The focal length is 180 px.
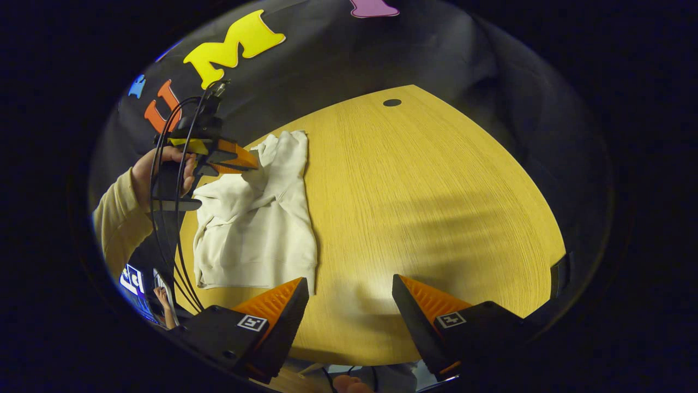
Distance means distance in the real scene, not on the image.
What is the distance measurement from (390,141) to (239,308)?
379 millimetres

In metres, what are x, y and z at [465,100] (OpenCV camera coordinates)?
(0.466, -0.457, 0.472)

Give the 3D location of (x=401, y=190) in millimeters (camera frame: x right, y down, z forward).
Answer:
(80, -18, 265)

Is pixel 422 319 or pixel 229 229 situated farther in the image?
pixel 229 229

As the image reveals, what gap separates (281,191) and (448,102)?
70.1cm

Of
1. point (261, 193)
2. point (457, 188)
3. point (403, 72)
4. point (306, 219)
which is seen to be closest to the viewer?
point (457, 188)

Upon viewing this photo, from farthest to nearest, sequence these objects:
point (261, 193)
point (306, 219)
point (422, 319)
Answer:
point (261, 193) → point (306, 219) → point (422, 319)

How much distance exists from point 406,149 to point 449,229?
191 millimetres

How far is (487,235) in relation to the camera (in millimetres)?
177

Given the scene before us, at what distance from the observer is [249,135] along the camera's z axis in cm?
60.1

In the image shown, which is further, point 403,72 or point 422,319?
point 403,72

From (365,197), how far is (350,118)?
31.9 cm

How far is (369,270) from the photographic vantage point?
0.695ft

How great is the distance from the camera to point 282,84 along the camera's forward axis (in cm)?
43.6

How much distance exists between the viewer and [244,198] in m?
0.371

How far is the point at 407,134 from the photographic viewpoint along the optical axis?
33.8 cm

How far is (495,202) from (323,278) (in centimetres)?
28.5

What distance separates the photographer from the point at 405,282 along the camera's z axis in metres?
0.127

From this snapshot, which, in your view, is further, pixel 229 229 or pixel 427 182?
pixel 229 229

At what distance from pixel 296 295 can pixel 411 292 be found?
0.086 metres

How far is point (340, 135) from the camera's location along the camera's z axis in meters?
0.419

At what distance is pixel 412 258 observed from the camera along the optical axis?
201mm

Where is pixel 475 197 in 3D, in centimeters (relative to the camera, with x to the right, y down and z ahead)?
(18.7, -0.6, 21.2)
